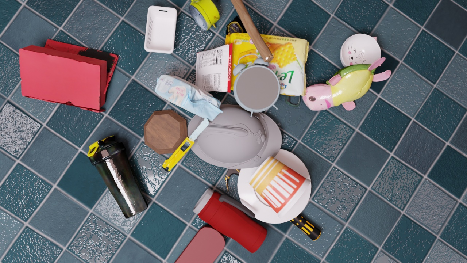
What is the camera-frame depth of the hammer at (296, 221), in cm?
95.2
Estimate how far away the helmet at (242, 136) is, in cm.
89.7
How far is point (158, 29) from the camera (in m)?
0.926
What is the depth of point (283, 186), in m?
0.810
